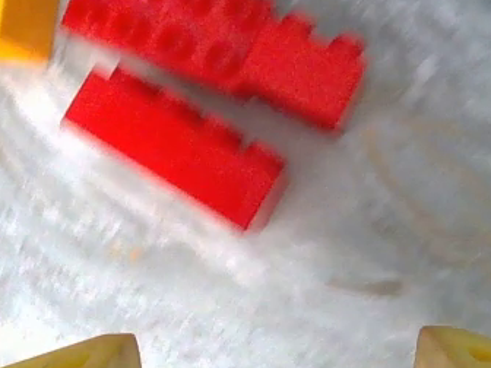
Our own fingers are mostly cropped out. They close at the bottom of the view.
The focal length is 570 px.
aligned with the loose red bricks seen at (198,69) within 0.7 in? no
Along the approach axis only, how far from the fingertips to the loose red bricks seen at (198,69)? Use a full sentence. In the gripper's forward direction, the gap from the tips to the loose red bricks seen at (198,69) measures 9.8 cm.
